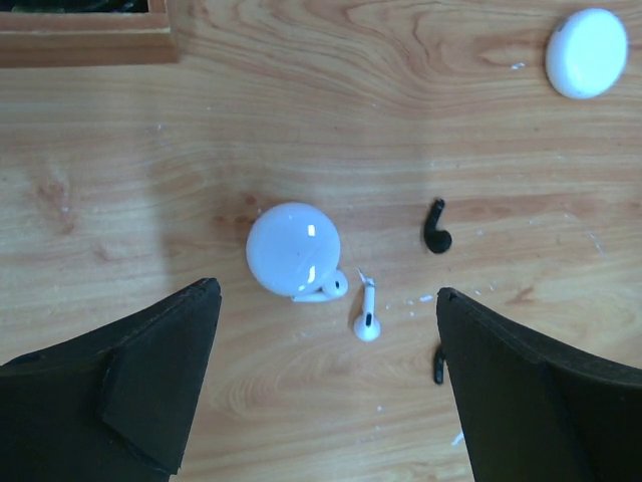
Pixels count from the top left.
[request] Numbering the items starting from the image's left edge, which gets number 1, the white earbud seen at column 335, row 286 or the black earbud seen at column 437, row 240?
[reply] The white earbud
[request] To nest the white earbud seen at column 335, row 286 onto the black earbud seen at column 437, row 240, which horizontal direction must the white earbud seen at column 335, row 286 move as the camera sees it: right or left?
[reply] Right
